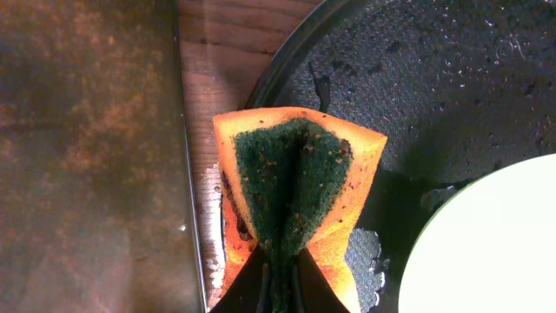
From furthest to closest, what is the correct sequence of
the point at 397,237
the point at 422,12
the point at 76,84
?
the point at 397,237
the point at 422,12
the point at 76,84

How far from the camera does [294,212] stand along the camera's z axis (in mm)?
84

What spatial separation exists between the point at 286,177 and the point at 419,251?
0.180 m

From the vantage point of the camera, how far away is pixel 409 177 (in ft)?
0.705

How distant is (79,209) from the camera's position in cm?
18.2

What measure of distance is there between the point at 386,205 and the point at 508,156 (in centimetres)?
11.0

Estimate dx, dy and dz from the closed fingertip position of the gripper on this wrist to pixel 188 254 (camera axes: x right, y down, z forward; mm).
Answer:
(-64, 35, 103)

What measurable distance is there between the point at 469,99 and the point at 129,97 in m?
0.239

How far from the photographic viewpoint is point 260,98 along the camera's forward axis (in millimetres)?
185

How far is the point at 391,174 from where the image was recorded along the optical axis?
21.2 centimetres

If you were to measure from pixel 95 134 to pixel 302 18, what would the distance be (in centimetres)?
15.1

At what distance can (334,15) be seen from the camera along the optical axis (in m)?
0.179

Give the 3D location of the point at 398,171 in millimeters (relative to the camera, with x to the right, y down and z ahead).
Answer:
(89, 11, 213)

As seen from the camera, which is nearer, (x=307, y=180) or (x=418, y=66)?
(x=307, y=180)

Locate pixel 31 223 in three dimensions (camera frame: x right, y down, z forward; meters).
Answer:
(-0.159, 0.043, 0.179)

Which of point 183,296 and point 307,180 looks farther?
point 183,296

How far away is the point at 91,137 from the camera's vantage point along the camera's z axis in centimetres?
17.5

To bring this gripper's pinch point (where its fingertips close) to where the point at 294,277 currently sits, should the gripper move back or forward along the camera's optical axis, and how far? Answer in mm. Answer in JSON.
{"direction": "back", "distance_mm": 22}

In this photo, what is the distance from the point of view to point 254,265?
7.5 centimetres

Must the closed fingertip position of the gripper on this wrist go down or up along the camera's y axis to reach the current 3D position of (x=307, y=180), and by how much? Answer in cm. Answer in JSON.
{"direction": "up", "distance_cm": 2.7}

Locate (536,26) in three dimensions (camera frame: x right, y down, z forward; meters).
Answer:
(0.190, -0.096, 0.207)

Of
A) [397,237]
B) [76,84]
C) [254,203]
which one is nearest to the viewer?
[254,203]

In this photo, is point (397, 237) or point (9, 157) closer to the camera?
point (9, 157)

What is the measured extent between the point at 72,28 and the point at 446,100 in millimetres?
251

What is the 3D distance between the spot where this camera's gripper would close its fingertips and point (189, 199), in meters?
0.114

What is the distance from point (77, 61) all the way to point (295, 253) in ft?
0.567

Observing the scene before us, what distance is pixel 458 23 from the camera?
0.649 feet
